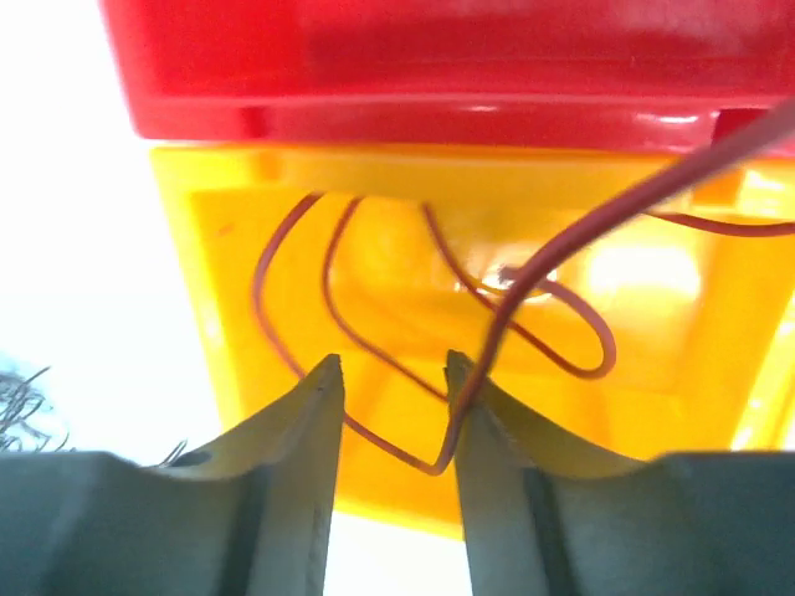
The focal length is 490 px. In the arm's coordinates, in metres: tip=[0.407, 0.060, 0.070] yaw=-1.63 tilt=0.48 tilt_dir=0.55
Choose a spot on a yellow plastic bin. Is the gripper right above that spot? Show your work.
Yellow plastic bin: at (697, 304)
Going straight down, the gripper lands at: (436, 284)
Error right in the picture ≈ 0.095 m
Error up in the picture ≈ 0.005 m (measured in the arm's xy plane; from this camera angle, the point appears below the landing spot)
Picture right, in the arm's axes = (cos(yaw), sin(yaw)) = (cos(-1.63), sin(-1.63)) = (-0.059, -0.998)
Picture up, in the arm's axes = (-sin(yaw), cos(yaw)) = (0.998, -0.059)
Move = error right * picture right + error up * picture up = 0.095 * (-0.059, -0.998) + 0.005 * (0.998, -0.059) = (-0.001, -0.095) m
Target = tip + move = (0.407, 0.060) + (-0.001, -0.095) = (0.406, -0.035) m
Distance to move = sqrt((-0.001)^2 + (-0.095)^2) = 0.095 m
Lined up (within 0.02 m)? 0.095 >= 0.02, so no
